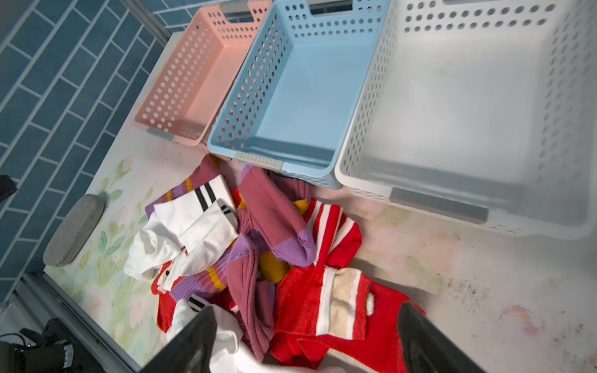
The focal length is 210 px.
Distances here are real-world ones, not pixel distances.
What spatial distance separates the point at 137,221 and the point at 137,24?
57.0cm

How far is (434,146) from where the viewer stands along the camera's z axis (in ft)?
0.960

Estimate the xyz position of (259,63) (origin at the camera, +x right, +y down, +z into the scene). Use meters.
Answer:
(-0.075, -0.218, 0.379)

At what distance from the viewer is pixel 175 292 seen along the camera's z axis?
1.031 ft

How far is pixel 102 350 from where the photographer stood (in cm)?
38.6

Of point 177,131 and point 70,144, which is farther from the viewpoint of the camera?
point 70,144

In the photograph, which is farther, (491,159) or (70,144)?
(70,144)

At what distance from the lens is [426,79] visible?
325 millimetres

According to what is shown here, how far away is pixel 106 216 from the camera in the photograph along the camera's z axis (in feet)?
1.632

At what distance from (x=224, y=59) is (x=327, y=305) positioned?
0.554 m

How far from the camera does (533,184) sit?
0.784 feet

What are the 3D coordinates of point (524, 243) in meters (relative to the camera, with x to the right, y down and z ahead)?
(0.249, 0.052, 0.233)

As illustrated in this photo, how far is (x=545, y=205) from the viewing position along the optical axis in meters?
0.210

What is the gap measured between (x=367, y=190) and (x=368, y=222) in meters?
0.085

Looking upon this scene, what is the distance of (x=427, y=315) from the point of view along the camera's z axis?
0.797ft

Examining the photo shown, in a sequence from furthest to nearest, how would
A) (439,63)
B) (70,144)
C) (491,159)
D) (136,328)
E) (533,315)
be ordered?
(70,144) > (136,328) > (439,63) > (491,159) > (533,315)

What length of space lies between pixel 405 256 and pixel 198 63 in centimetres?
56.7
